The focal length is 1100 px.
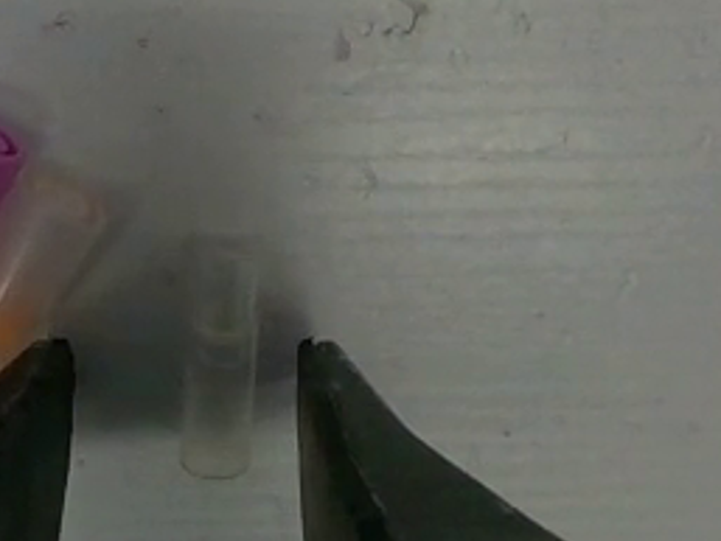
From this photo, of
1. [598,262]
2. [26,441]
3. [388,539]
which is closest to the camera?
[388,539]

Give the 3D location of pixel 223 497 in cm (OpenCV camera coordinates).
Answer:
(-2.1, 3.3, 16.4)

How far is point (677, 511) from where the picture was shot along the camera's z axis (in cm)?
18.2

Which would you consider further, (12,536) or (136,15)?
(136,15)

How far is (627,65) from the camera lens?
0.145m

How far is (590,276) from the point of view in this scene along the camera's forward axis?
159 mm

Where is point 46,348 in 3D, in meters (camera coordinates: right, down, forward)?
(-0.039, 0.010, 0.135)

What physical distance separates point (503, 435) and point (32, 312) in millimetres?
72

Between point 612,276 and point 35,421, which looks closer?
point 35,421

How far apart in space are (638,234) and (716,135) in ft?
0.056

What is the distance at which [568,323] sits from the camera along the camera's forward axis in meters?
0.162

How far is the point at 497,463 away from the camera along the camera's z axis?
0.560ft

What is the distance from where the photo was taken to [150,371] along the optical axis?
152 mm

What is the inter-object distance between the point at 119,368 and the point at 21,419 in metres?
0.038

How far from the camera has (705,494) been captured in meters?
0.181

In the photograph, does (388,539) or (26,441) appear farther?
(26,441)

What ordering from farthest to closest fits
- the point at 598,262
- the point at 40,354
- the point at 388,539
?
the point at 598,262
the point at 40,354
the point at 388,539

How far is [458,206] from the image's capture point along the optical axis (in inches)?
5.89

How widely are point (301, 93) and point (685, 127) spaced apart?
0.174 ft

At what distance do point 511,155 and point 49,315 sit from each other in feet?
0.214

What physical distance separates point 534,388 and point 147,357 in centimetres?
5.7

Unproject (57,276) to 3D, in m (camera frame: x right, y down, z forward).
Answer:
(-0.040, 0.001, 0.141)

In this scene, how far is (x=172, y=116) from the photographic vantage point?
0.447ft
